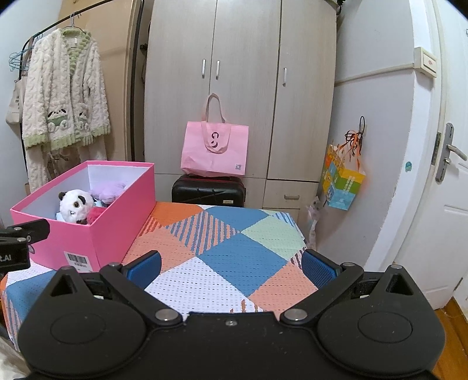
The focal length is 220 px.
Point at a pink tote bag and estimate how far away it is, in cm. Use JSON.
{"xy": [215, 148], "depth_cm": 104.3}
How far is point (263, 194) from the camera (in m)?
1.299
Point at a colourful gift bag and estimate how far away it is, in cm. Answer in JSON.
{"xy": [343, 174], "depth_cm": 80.4}
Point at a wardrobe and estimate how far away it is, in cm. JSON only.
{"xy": [265, 55], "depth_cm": 95.4}
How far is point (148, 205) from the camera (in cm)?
47.6
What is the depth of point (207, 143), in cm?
104.4
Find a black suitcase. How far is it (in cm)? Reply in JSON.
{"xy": [189, 189], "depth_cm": 102.4}
